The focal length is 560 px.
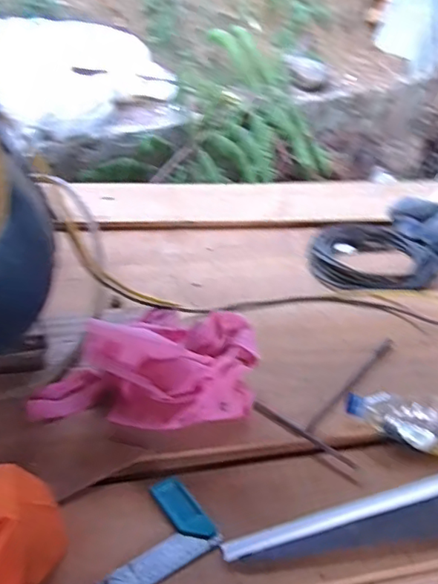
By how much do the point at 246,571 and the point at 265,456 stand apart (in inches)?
7.06

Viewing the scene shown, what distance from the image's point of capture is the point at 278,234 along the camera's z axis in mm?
1414

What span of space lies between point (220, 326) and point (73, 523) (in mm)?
330

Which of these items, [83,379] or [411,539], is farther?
[83,379]

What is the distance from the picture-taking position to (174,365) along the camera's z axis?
2.385ft

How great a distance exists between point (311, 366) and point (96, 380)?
13.74 inches

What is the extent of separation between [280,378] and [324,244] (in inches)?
21.30

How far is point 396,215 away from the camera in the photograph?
1481mm

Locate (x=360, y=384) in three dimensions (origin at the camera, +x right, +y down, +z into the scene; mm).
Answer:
(227, 148, 880)

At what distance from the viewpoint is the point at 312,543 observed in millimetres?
659

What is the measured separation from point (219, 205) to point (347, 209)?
1.090ft

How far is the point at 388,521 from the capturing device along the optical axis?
696 millimetres

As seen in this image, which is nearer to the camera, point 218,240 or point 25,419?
point 25,419

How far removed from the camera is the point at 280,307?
1092 mm

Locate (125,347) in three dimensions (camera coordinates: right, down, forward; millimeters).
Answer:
(-131, 79, 775)

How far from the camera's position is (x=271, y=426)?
2.648ft

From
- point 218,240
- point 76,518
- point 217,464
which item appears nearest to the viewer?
point 76,518

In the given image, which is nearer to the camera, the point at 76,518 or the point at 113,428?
the point at 76,518

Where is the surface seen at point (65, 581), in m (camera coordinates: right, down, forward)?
(-0.179, 0.336, 0.612)

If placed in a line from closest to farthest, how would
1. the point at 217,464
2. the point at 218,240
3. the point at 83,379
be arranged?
the point at 217,464, the point at 83,379, the point at 218,240

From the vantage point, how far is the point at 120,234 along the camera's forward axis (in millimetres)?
1326

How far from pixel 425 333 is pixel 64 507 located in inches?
27.54

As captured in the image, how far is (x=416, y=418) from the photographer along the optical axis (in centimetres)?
80.0
